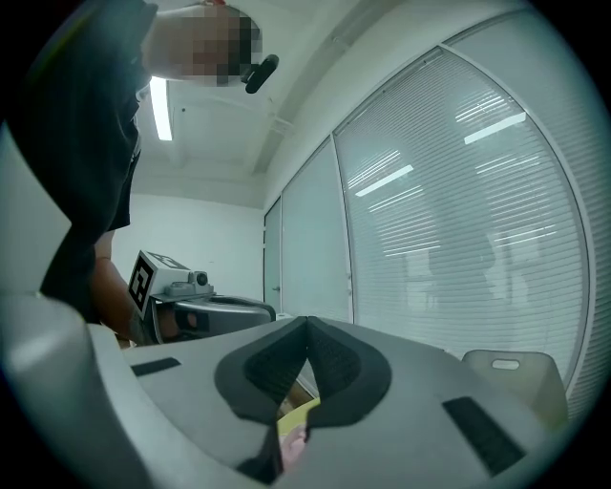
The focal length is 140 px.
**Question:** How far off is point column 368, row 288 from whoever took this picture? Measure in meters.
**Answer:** 0.74 m

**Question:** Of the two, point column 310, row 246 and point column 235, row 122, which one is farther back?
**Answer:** point column 235, row 122

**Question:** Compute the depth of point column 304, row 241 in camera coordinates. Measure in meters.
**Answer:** 1.33 m

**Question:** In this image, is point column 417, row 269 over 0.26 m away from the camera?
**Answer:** yep

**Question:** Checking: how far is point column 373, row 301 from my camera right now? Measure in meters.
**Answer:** 0.69 m

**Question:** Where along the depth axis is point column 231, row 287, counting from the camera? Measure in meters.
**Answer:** 2.24 m

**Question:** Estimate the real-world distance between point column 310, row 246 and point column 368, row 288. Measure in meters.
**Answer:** 0.62 m

